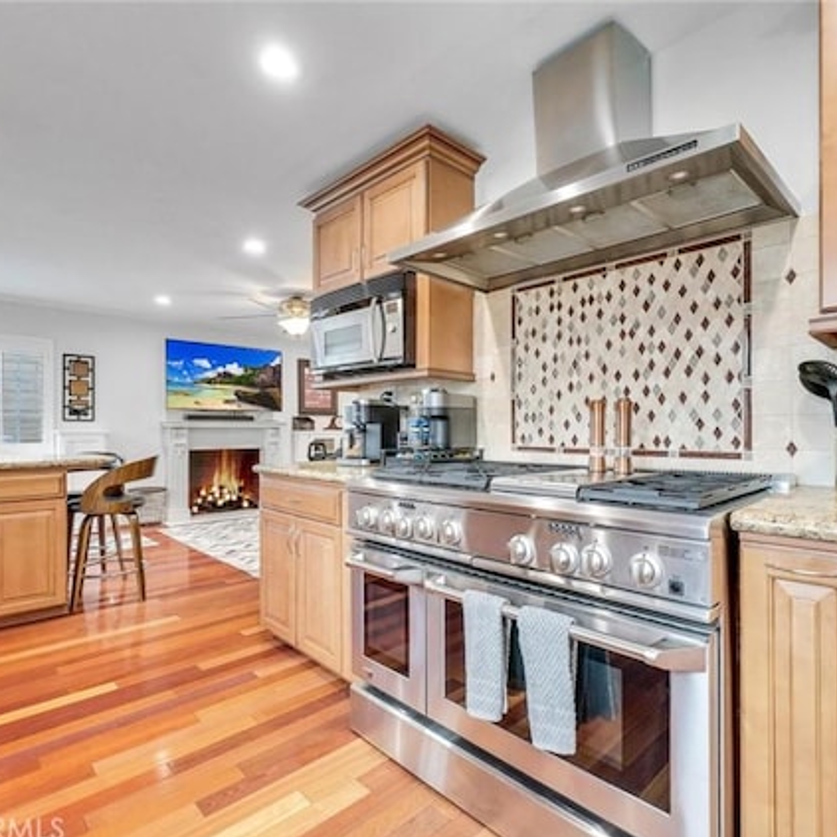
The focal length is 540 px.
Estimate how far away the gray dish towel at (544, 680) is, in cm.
130.3
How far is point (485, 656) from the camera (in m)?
1.446
